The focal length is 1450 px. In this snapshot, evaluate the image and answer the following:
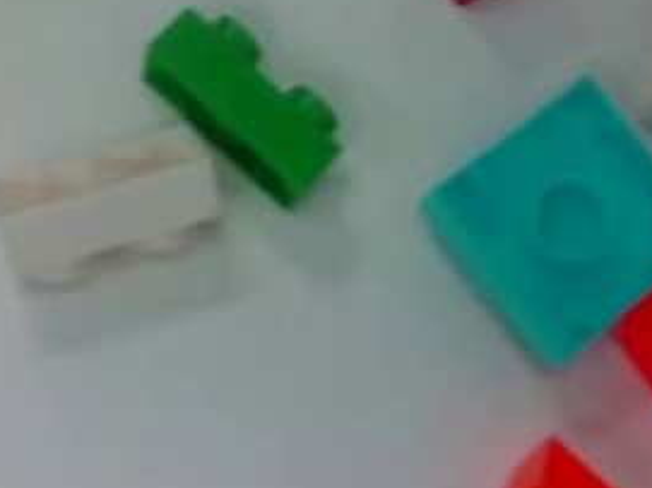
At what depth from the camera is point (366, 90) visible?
22.9 cm

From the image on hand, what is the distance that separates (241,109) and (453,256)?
4.1 centimetres

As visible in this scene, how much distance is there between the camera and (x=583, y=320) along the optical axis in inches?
8.56

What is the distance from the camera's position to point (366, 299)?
22.3 centimetres

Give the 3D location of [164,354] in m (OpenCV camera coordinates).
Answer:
(-0.024, 0.016, 0.217)

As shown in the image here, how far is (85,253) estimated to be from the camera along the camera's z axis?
20.7cm

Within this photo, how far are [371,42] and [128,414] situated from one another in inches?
2.72

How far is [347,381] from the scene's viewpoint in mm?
221

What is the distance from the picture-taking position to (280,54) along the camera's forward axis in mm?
227

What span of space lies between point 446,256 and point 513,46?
0.04m

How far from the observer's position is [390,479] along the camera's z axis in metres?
0.22

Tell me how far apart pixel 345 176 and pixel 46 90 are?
48 mm

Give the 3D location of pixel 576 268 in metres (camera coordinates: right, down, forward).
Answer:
(0.037, 0.003, 0.218)

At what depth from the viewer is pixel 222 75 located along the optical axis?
8.36 inches

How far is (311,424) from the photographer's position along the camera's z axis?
21.9 centimetres

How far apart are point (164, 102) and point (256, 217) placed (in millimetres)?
23

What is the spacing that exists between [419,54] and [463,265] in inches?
1.35

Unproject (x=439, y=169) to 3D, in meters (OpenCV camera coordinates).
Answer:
(0.018, -0.012, 0.228)
